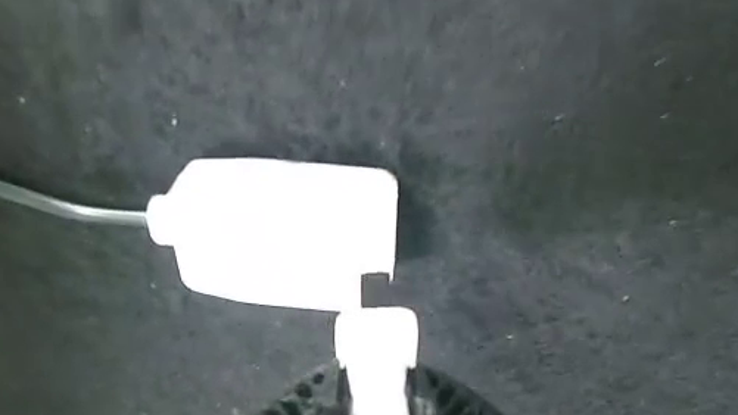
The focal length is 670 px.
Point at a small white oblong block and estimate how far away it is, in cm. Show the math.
Location: (262, 231)
Edge pixels: (148, 222), (394, 243)
Size in pixels = √((394 − 148)² + (243 − 222)²) = 247 px
Real size ≈ 5.6 cm
Depth = focal length × real size / size in pixels = 670 × 5.6 / 247 = 15.2 cm
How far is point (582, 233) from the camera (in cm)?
15.7
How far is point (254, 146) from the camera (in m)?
0.150
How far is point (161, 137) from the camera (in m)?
0.151
